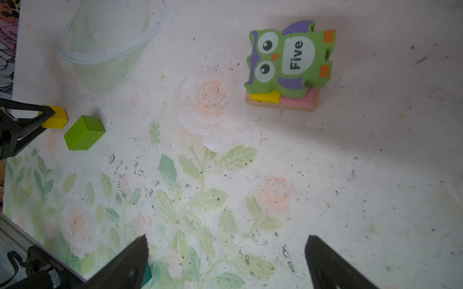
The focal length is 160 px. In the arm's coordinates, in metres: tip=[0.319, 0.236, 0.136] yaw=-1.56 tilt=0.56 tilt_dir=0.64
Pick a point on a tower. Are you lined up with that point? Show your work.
Tower: pixel (282, 100)
Spot straight below the gripper: (259, 191)
Offset right in the image ≈ 0.030 m
Offset up in the image ≈ 0.097 m
Image right, in the arm's axes = (cos(yaw), sin(yaw)) = (cos(-1.56), sin(-1.56)) = (0.011, -1.000)
Image up, in the arm's axes = (-sin(yaw), cos(yaw)) = (1.000, 0.011)
Move = offset right × image right + offset up × image up = 0.030 × (0.011, -1.000) + 0.097 × (1.000, 0.011) = (0.097, -0.029) m
Goal = tip + move = (0.319, 0.236) + (0.097, -0.029) = (0.416, 0.207) m
Distance to move = √(0.097² + (-0.029)²) = 0.101 m
Lined up (within 0.02 m)? 0.101 ≥ 0.02, so no
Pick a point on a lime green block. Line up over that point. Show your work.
Lime green block: pixel (83, 133)
Spot straight below the gripper: (259, 191)
Offset right in the image ≈ -0.287 m
Offset up in the image ≈ 0.080 m
Image right, in the arm's axes = (cos(yaw), sin(yaw)) = (cos(-1.56), sin(-1.56)) = (0.011, -1.000)
Image up, in the arm's axes = (-sin(yaw), cos(yaw)) = (1.000, 0.011)
Move = offset right × image right + offset up × image up = -0.287 × (0.011, -1.000) + 0.080 × (1.000, 0.011) = (0.077, 0.288) m
Goal = tip + move = (0.319, 0.236) + (0.077, 0.288) = (0.396, 0.524) m
Distance to move = √(0.077² + 0.288²) = 0.298 m
Already lined up (within 0.02 m)? 0.298 ≥ 0.02, so no
